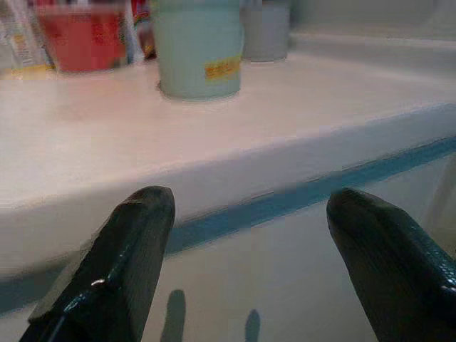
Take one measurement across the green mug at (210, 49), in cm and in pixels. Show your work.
Real size ≈ 7.9 cm
Edge pixels: (156, 49), (242, 49)
Apparent size = 242 - 156 = 86 px
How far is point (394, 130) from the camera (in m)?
0.226
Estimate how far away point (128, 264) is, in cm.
6.2
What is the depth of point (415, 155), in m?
0.281
